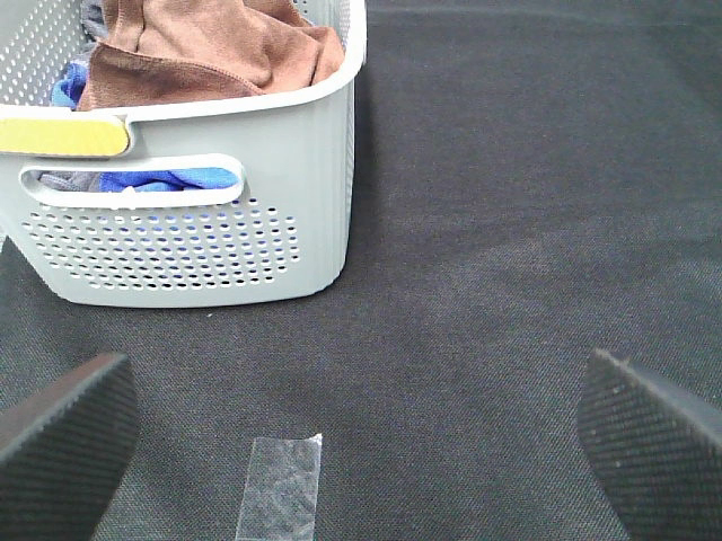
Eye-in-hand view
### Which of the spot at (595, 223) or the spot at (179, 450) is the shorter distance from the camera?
the spot at (179, 450)

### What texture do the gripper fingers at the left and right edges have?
They are covered in fine parallel ridges.

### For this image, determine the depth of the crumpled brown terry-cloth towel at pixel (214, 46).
approximately 0.518 m

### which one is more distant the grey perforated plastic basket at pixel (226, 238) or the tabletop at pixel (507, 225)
the tabletop

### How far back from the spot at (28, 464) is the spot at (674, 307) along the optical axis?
approximately 0.343 m

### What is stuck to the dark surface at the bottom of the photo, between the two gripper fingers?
It looks like a short strip of clear, shiny tape.

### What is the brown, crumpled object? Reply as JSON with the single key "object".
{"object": "cloth"}

